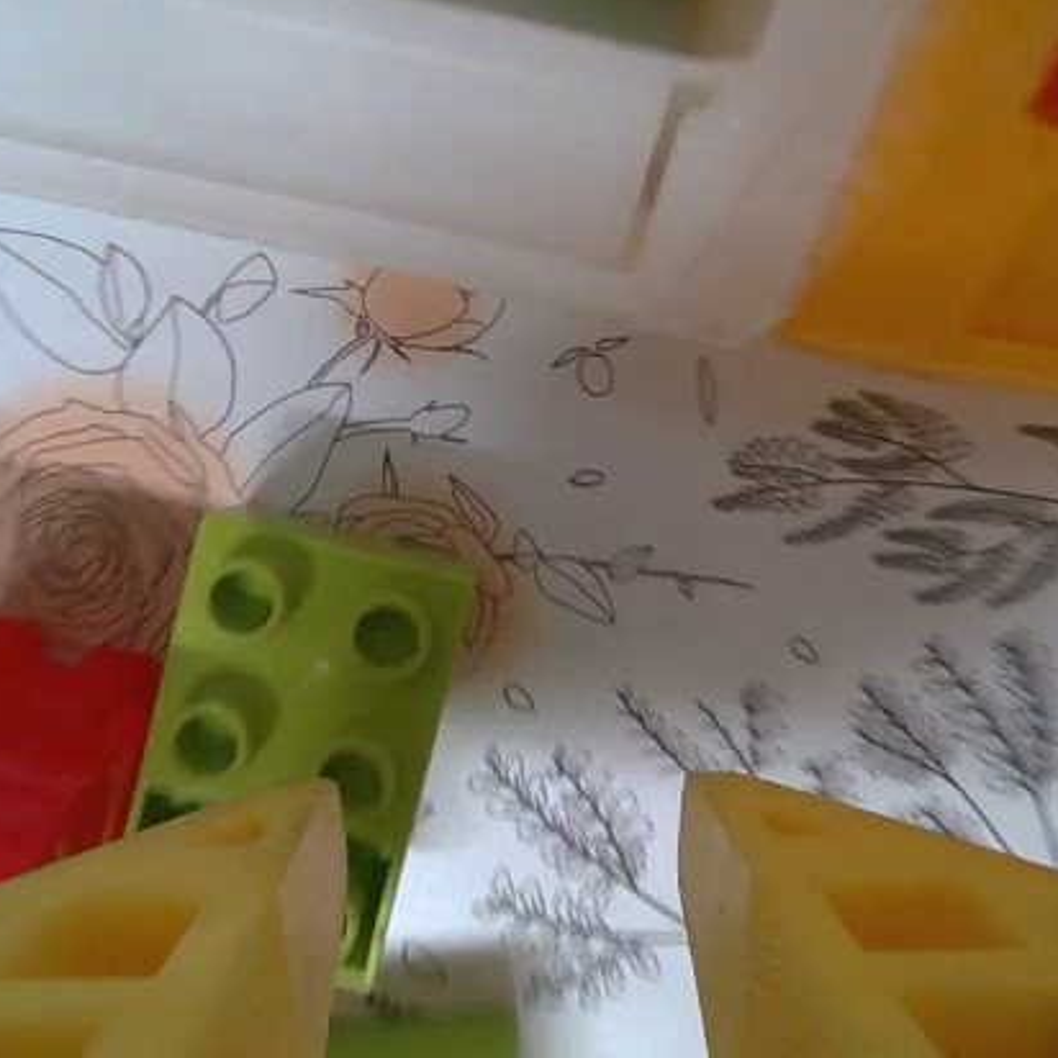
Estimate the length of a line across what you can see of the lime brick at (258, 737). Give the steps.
Actual span: about 3.1 cm
Endpoints: (155, 711), (423, 780)
Span in the image = sqrt((423 - 155)^2 + (780 - 711)^2) = 277 px
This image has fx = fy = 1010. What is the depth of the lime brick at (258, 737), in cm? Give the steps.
Depth = focal length * actual span / span in the image = 1010 * 3.1 / 277 = 11.3 cm
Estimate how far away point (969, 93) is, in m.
0.078
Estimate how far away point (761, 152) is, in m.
0.084
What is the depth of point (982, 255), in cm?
9.0
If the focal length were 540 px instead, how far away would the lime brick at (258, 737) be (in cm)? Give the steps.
Depth = focal length * actual span / span in the image = 540 * 3.1 / 277 = 6.0 cm
